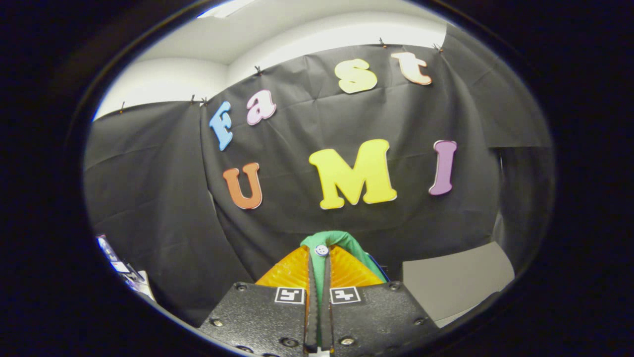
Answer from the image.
(1) Which object, the pale button at pixel (x=322, y=250) or the spot at (x=396, y=74), has more distance to the camera?
Solution: spot at (x=396, y=74)
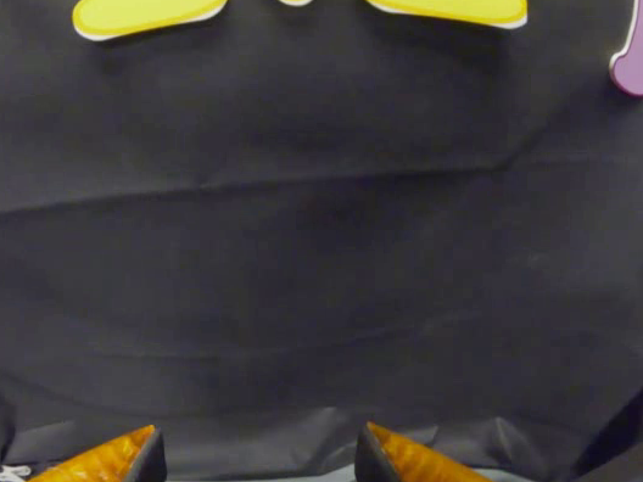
(2) Which object, the spot at (x=406, y=460) or the spot at (x=128, y=211), has more distance to the camera?
Solution: spot at (x=128, y=211)
